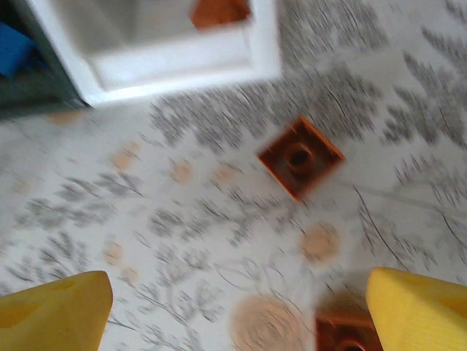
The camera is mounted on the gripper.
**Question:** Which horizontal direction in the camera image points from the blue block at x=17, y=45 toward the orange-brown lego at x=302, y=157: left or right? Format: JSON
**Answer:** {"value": "right"}

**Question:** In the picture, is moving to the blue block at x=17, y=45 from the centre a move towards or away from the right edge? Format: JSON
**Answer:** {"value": "away from"}

